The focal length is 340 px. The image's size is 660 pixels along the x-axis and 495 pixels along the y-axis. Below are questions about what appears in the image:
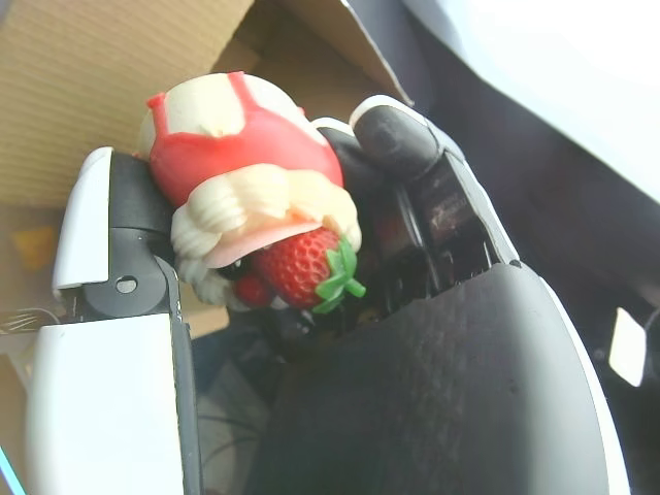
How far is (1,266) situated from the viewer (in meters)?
0.304

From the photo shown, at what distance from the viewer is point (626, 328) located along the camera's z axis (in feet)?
1.100

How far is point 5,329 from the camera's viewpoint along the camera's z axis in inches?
14.11

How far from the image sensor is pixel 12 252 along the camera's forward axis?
302 millimetres

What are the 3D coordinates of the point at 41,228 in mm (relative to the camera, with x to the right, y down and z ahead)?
(-285, -32, 305)

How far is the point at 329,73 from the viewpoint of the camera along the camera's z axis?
0.293 meters

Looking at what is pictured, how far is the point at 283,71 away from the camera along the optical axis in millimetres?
316

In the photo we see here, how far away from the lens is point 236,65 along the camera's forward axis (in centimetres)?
31.8

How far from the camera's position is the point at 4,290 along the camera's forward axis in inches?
12.76

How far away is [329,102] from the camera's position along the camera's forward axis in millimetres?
296
